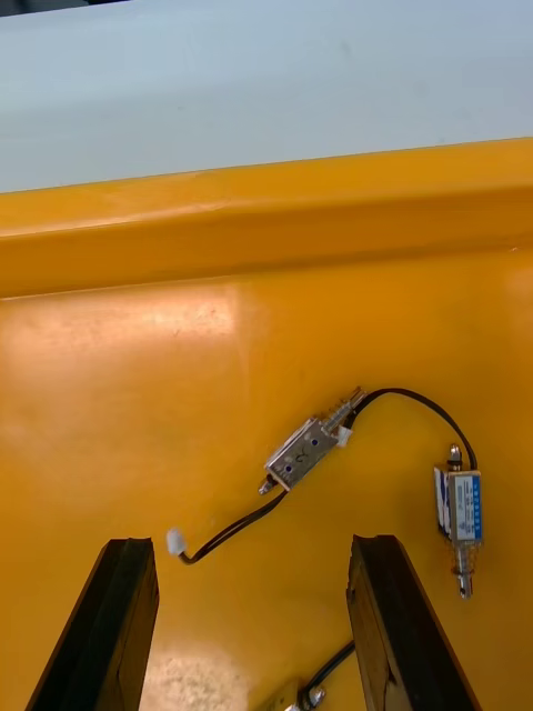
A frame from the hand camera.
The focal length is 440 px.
Of the spot at column 443, row 498 and the spot at column 18, row 229, which is a longer way from the camera?
=> spot at column 443, row 498
Along the viewing direction, how far away is the spot at column 41, row 373 in mm? Just the number.
=> 200
What is the depth value of the spot at column 178, row 681 in mm? Just the number.
=> 192
Okay, how far behind the spot at column 304, row 208 does the spot at column 352, row 313 sit in mm? Just the number.
=> 63
